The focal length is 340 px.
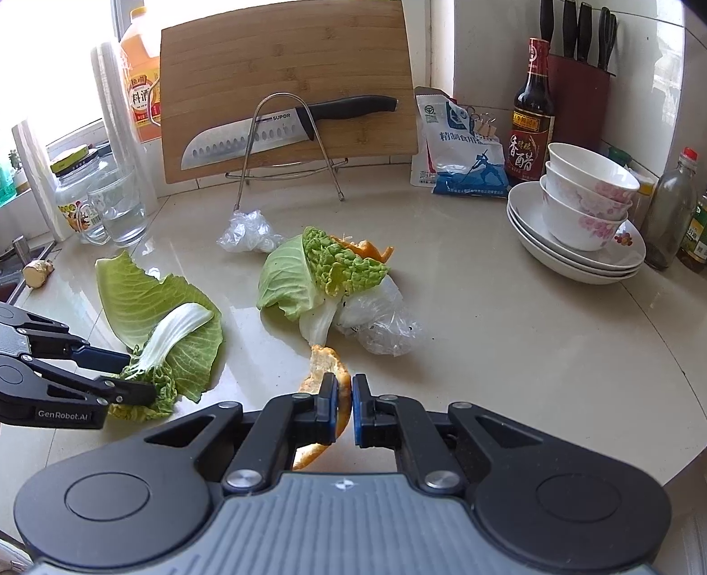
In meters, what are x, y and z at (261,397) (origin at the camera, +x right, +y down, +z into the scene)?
(-0.067, 0.079, 0.228)

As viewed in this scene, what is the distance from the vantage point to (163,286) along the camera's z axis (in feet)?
0.889

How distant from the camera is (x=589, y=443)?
18.0 centimetres

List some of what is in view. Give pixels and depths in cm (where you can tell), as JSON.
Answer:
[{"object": "knife rack", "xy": [284, 142], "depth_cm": 40.8}, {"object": "stacked bowls", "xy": [585, 197], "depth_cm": 25.9}, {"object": "crumpled plastic wrap", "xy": [245, 235], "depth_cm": 33.6}, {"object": "clear plastic bag", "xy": [382, 323]}, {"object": "water glass", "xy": [120, 210]}]

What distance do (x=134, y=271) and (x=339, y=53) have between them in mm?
374

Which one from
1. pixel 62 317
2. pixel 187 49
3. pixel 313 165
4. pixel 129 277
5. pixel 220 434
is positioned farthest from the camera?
pixel 313 165

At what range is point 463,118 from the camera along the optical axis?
0.433 metres

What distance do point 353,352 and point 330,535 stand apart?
0.217m

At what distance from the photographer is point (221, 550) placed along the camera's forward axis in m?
0.034

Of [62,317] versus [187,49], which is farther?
[187,49]

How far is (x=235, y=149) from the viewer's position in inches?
15.85

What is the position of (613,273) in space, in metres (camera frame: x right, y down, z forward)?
(0.253, -0.017, 0.255)

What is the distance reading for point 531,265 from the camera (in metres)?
0.331

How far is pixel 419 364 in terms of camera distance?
24.6 centimetres

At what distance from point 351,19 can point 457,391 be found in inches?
18.86

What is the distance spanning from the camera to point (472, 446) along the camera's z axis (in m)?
0.066

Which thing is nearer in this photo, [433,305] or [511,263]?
[433,305]
